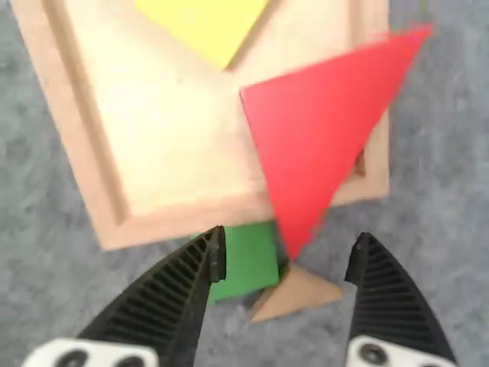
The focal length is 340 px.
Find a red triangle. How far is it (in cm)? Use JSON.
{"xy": [322, 130], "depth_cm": 12.4}
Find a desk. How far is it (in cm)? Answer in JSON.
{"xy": [46, 290], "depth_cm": 15.3}
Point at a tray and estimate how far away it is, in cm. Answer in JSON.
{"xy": [175, 218], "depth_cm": 13.9}
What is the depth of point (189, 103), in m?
0.130
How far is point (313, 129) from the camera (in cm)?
12.3
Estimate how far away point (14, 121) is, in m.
0.126
